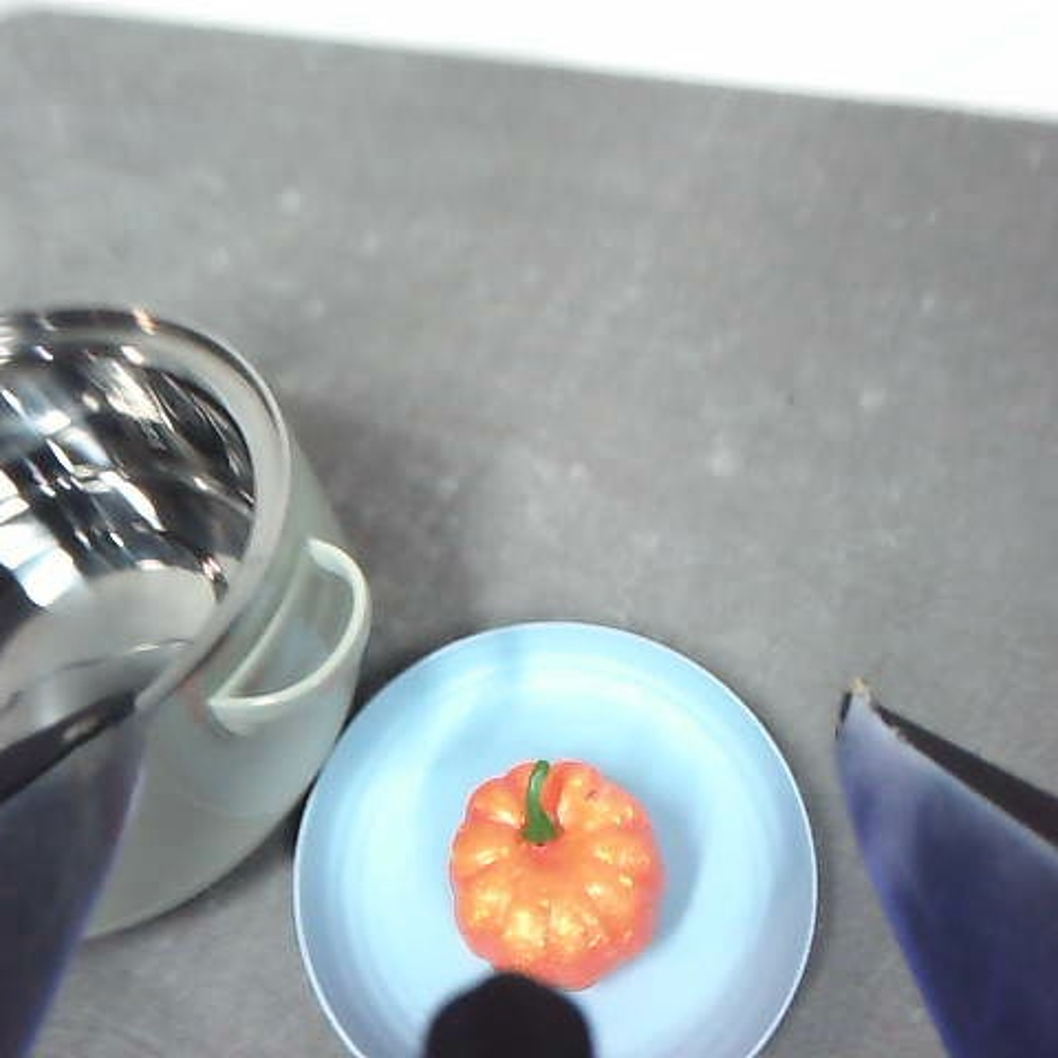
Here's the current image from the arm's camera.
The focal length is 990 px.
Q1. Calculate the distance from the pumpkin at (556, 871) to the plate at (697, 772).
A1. 9.5 centimetres

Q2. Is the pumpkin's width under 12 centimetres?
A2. Yes

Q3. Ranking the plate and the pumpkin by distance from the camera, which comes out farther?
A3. The plate

